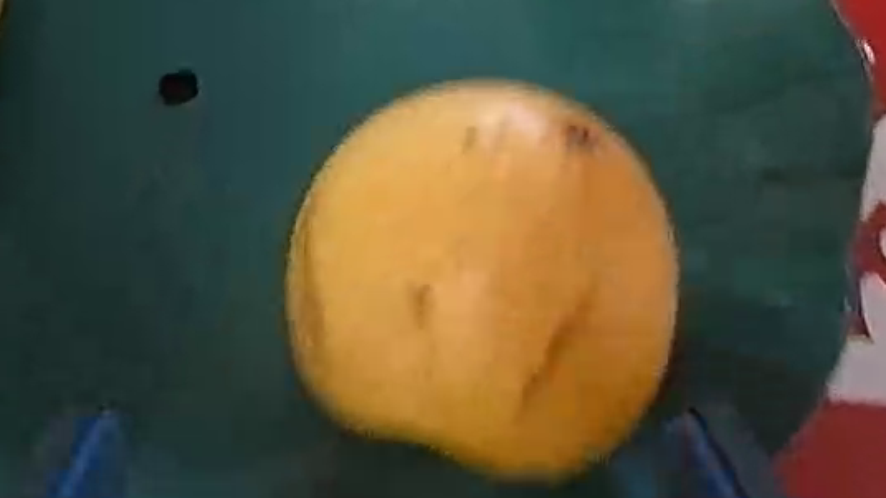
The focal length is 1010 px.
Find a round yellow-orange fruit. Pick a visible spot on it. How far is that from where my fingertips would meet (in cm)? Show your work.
Where the fingertips would meet: pixel (402, 431), depth ≈ 12.9 cm
Round yellow-orange fruit: pixel (476, 242), depth ≈ 12.0 cm
Forward = object depth - fingertip depth = 12.0 - 12.9 = -0.9 cm
Right of the fingertips ≈ 0.9 cm
Down from the fingertips ≈ -2.6 cm
Straight-line distance = sqrt(forward^2 + right^2 + down^2) = sqrt((-0.9)^2 + 0.9^2 + (-2.6)^2) = 2.9 cm
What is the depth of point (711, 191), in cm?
16.3
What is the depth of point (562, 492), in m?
0.142
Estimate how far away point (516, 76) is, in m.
0.182
